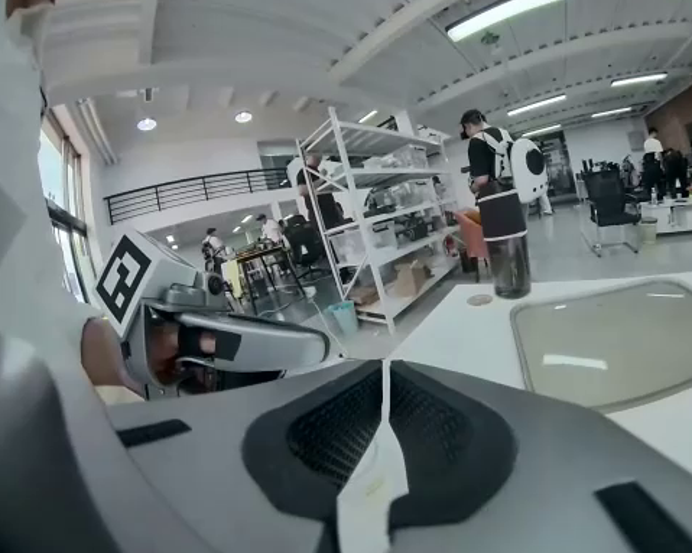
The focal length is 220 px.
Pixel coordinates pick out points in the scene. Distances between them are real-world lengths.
- Straight-line distance, the spot at column 337, row 70 to the spot at column 324, row 325?
- 10 feet
- Camera-to-spot at column 324, row 325 range?
- 8 feet
- Which would the camera see as farther away: the spot at column 474, row 275 or the spot at column 503, row 162?
- the spot at column 474, row 275
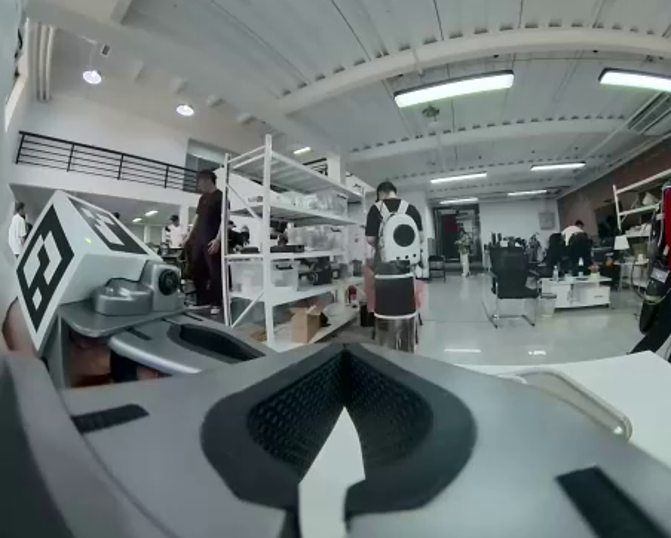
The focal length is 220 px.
- Straight-line distance, the spot at column 165, row 289 to the spot at column 551, row 293?
- 12 feet
- Camera-to-spot at column 551, row 293 range?
- 8 feet
- Which would the camera see as farther away: the spot at column 155, row 164 or the spot at column 469, row 127?
- the spot at column 155, row 164
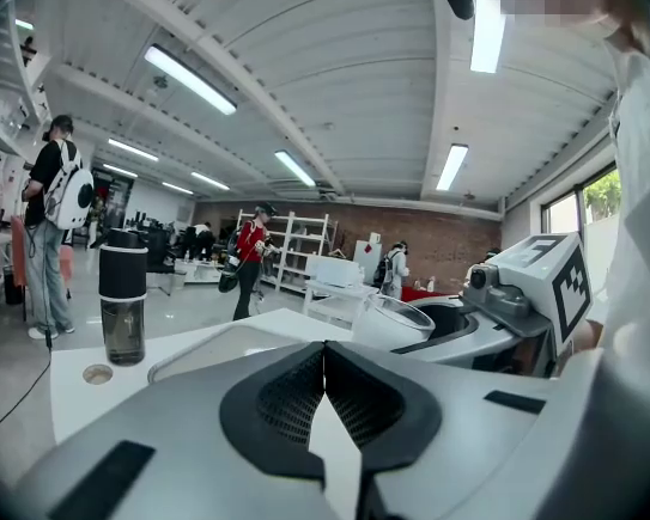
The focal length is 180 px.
- Straight-line distance, the spot at column 327, row 233 to the spot at column 484, row 181?
- 12 feet
- Camera-to-spot at column 484, row 181 range?
- 8 feet
- Which would the camera see as farther away: the spot at column 346, row 164 or the spot at column 218, row 173?
- the spot at column 218, row 173
